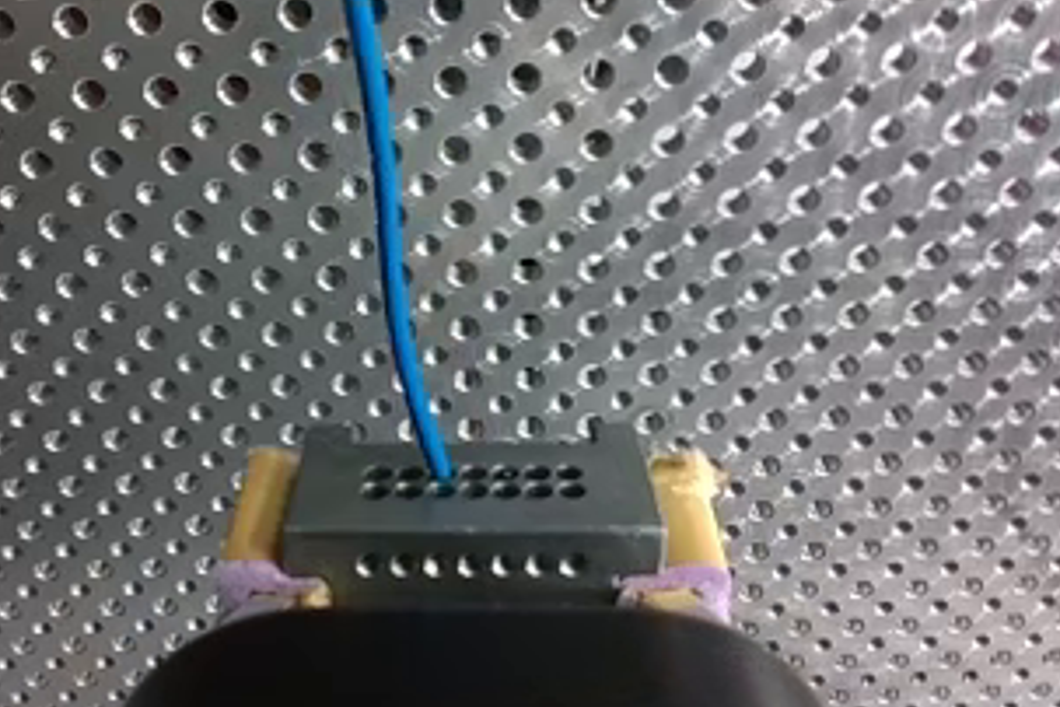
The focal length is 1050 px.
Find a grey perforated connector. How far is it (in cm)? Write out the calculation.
Location: (470, 502)
Edge pixels: (278, 512), (659, 512)
Span in pixels = 659 - 278 = 381 px
Physical span ≈ 4.2 cm
Depth = focal length * physical span / span in pixels = 1050 * 4.2 / 381 = 11.6 cm
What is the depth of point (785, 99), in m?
0.291
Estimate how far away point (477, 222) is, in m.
0.309
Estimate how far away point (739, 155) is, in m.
0.296
